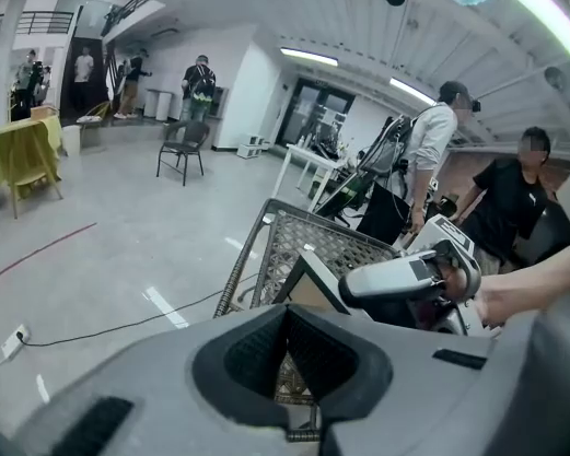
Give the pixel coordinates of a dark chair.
(185, 149)
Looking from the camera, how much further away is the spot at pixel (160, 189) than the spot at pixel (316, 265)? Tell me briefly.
1323 millimeters farther.
